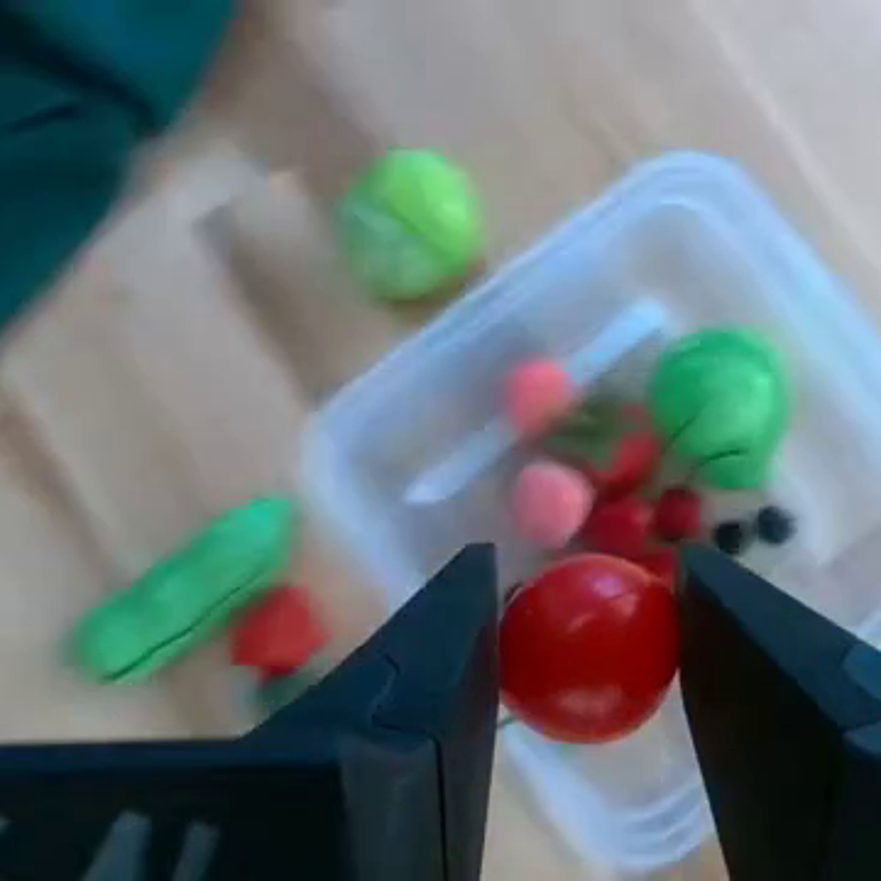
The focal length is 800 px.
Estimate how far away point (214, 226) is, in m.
0.305
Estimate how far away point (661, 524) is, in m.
0.282
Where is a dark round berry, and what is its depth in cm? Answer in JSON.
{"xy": [774, 522], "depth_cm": 30.0}
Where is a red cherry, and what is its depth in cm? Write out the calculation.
Location: (615, 529)
Edges: (587, 523), (650, 528)
Size in the image = √((650 - 587)² + (528 - 523)²) = 63 px
Physical size ≈ 2.2 cm
Distance = focal length × physical size / size in the image = 800 × 2.2 / 63 = 27.9 cm
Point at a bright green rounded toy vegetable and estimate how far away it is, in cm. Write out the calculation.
Location: (174, 608)
Edges: (88, 669), (291, 520)
Size in the image = √((291 - 88)² + (669 - 520)²) = 252 px
Physical size ≈ 8.3 cm
Distance = focal length × physical size / size in the image = 800 × 8.3 / 252 = 26.3 cm
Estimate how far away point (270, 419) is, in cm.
29.9
